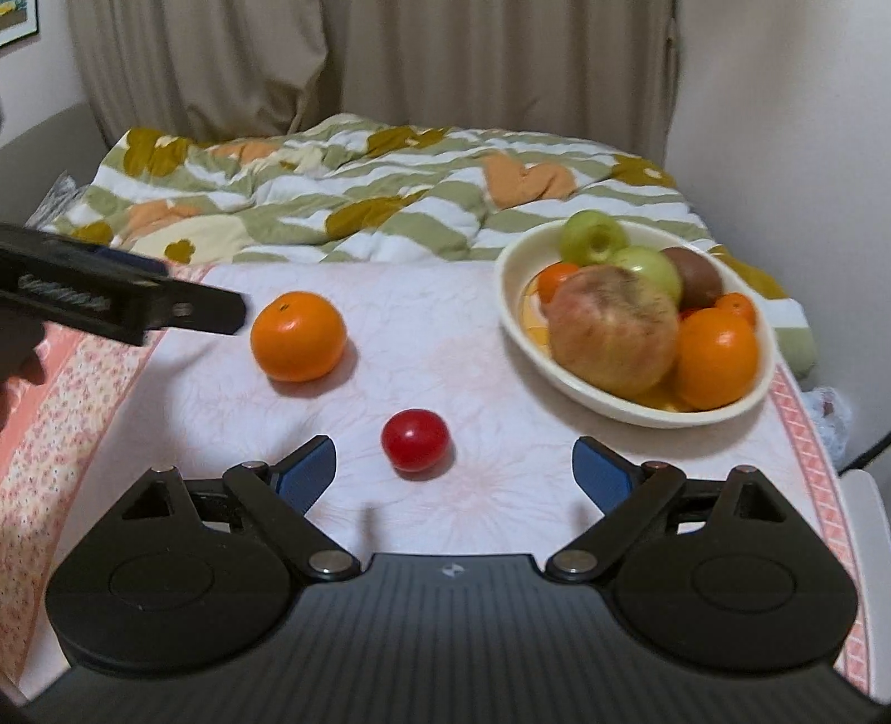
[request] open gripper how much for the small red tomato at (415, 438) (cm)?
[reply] About 3.2 centimetres, judging by the image.
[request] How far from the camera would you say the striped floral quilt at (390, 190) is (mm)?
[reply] Approximately 827 millimetres.
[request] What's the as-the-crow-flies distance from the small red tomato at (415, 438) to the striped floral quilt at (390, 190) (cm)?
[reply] ~74.2 centimetres
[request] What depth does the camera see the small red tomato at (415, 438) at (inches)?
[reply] The small red tomato at (415, 438) sits about 7.4 inches away.
